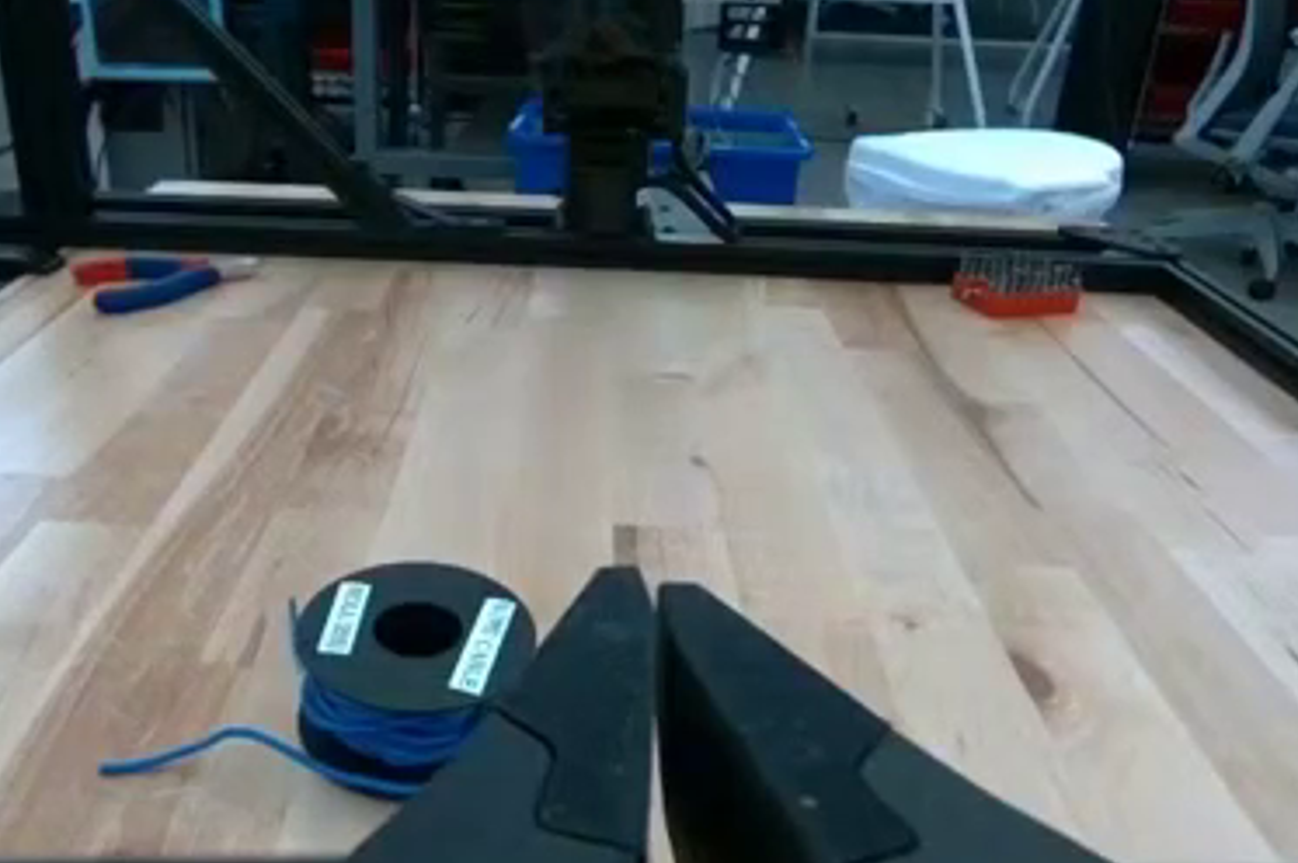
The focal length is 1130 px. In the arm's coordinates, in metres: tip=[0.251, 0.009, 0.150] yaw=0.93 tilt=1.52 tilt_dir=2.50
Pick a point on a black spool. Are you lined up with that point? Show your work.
Black spool: pixel (408, 638)
Going straight down, the gripper lands: below the picture
Error right in the picture ≈ -0.049 m
Error up in the picture ≈ 0.183 m
Picture right, in the arm's axes = (cos(yaw), sin(yaw)) = (cos(0.93), sin(0.93)) = (0.598, 0.802)
Picture up, in the arm's axes = (-sin(yaw), cos(yaw)) = (-0.802, 0.598)
Move = error right × picture right + error up × picture up = -0.049 × (0.598, 0.802) + 0.183 × (-0.802, 0.598) = (-0.176, 0.070) m
New position = tip + move = (0.251, 0.009) + (-0.176, 0.070) = (0.075, 0.079) m
Distance to move = √((-0.176)² + 0.070²) = 0.189 m
Lined up (within 0.02 m)? 0.189 ≥ 0.02, so no
